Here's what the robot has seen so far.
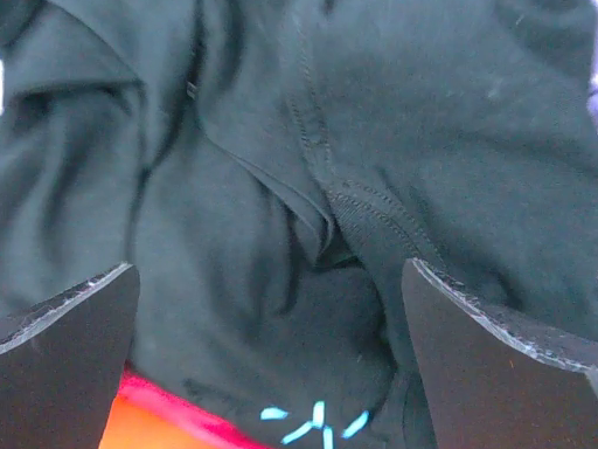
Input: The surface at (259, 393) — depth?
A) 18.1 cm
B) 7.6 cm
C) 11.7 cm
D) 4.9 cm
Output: A
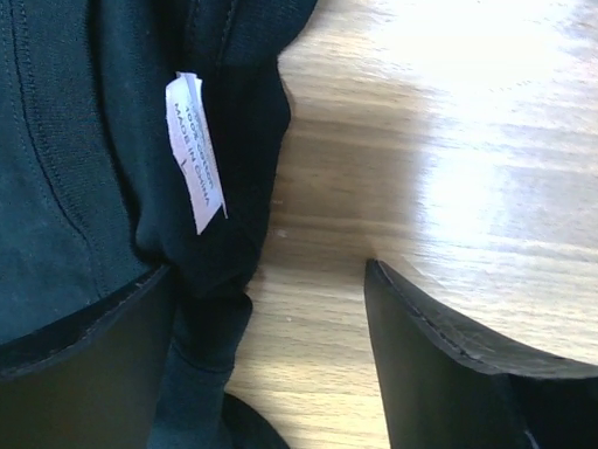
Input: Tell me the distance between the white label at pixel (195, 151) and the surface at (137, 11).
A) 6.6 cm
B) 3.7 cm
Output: B
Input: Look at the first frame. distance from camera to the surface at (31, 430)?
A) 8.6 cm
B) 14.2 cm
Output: A
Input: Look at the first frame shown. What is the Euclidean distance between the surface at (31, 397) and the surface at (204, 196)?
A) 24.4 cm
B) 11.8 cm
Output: B
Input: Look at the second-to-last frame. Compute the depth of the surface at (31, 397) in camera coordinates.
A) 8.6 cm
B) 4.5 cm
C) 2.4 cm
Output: A
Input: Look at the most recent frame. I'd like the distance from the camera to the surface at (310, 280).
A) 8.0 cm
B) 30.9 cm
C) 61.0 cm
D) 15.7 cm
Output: D
